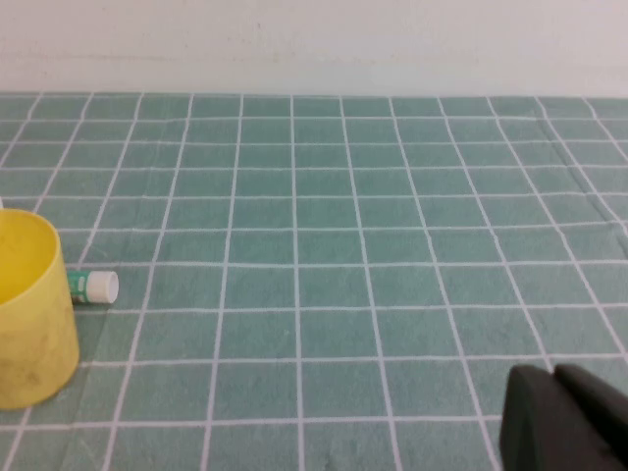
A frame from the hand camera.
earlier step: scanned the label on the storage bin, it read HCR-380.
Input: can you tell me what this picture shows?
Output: a mostly empty green gridded surface with a yellow cup at the left edge, a small white-ended cylindrical item beside it, and a dark gripper part in the bottom right corner.
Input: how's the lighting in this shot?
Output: it's fairly even and bright enough to see everything clearly, with no harsh shadows.
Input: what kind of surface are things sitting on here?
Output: a flat green surface marked with a grid of pale lines.
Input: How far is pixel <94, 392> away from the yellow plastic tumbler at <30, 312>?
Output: around 75 mm
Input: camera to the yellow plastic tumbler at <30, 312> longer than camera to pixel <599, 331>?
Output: nope
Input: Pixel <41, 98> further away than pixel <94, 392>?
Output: yep
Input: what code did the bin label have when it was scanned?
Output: HCR-380
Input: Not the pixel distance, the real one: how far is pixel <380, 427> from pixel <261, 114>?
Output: around 357 mm
